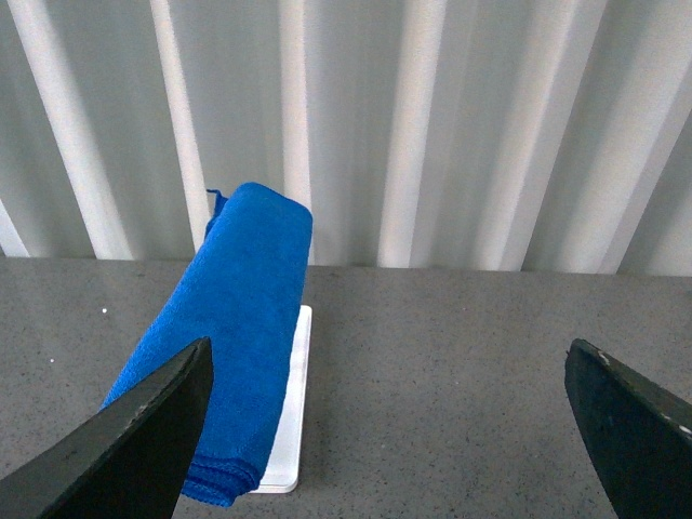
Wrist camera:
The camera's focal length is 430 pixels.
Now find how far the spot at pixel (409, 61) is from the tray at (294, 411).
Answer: roughly 42.2 cm
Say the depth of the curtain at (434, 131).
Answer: roughly 56.3 cm
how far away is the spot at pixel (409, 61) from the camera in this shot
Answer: roughly 51.7 cm
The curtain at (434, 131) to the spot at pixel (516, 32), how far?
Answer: roughly 14.6 cm
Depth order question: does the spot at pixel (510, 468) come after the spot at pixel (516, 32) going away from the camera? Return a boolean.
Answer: false
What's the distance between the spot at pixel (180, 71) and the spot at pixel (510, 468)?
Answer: roughly 54.7 cm
